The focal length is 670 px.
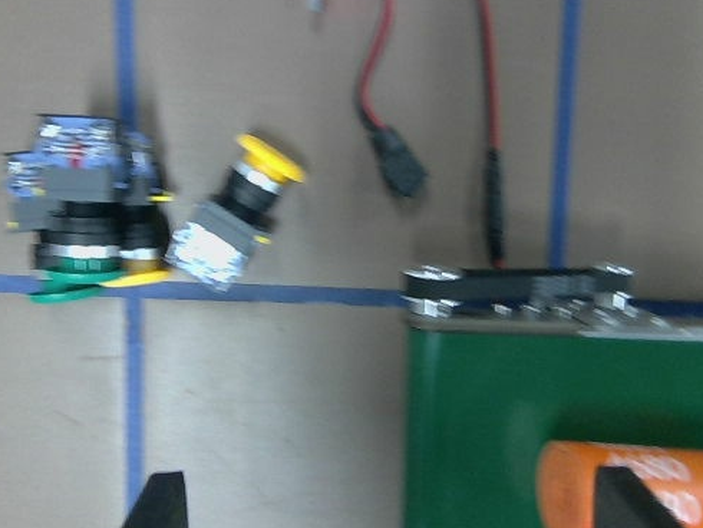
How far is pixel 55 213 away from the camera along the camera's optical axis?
0.31m

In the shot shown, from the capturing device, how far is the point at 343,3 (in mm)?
355

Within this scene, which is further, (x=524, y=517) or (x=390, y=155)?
(x=390, y=155)

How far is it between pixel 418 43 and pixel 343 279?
0.447 feet

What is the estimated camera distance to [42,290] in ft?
1.11

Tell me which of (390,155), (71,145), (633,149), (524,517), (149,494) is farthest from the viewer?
(633,149)

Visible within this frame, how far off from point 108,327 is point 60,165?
108 millimetres

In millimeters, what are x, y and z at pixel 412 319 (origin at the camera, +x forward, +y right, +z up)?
(315, 29, -26)

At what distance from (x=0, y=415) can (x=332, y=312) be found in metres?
0.20

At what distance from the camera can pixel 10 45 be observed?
344 millimetres

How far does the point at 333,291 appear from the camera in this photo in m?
0.38

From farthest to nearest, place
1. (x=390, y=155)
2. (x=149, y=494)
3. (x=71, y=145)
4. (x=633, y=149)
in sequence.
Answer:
1. (x=633, y=149)
2. (x=390, y=155)
3. (x=71, y=145)
4. (x=149, y=494)

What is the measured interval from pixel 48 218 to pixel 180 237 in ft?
0.21

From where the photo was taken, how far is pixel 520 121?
0.37 metres

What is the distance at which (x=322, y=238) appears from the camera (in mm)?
374

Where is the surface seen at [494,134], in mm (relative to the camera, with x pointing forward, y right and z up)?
(369, 79, 72)

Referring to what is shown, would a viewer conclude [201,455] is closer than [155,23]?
No

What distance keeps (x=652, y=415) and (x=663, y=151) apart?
5.94 inches

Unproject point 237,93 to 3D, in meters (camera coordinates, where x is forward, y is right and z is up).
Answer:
(0.358, -0.062, 0.093)

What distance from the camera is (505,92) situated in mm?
369

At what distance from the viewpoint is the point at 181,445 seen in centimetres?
38.5

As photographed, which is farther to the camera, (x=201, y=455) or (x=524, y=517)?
(x=201, y=455)

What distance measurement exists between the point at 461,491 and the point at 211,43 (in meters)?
0.26
